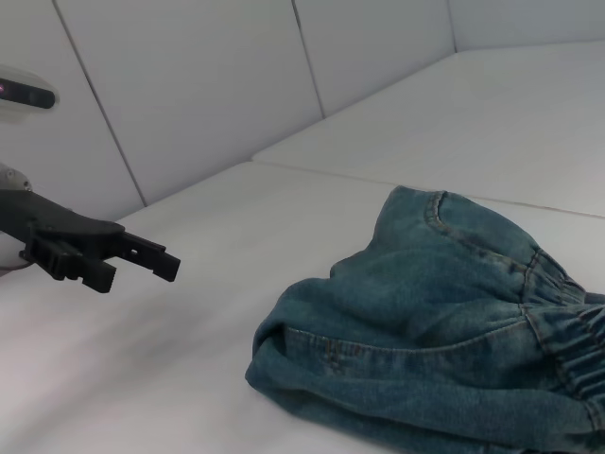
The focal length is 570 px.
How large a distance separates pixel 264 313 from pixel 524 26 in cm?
84.1

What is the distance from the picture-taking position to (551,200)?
1.820 ft

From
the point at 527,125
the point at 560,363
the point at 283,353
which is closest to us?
the point at 560,363

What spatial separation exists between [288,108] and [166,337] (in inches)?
23.71

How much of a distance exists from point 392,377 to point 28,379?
35.9cm

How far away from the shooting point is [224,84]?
3.126 feet

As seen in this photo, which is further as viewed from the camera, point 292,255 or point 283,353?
point 292,255

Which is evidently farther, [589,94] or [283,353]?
[589,94]

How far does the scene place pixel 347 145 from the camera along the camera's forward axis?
92.1 cm

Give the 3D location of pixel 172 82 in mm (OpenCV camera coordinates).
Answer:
(-212, -228, 901)

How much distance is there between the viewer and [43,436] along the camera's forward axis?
0.46 meters

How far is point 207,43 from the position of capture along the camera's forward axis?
91.8 cm

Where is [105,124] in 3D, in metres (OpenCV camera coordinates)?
(-0.301, -0.154, 0.857)

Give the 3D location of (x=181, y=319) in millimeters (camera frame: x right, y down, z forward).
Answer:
(-123, 89, 561)

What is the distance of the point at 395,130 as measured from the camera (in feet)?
3.00

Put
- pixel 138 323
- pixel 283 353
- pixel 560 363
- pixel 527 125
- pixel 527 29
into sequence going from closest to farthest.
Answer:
pixel 560 363 → pixel 283 353 → pixel 138 323 → pixel 527 125 → pixel 527 29

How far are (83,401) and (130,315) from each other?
12.9 centimetres

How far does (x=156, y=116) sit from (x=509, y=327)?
0.69 m

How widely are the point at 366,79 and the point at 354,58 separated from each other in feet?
0.17

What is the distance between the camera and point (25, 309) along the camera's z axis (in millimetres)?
691

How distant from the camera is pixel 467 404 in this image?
343 mm

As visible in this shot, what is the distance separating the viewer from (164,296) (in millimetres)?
618

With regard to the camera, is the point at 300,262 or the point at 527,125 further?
the point at 527,125
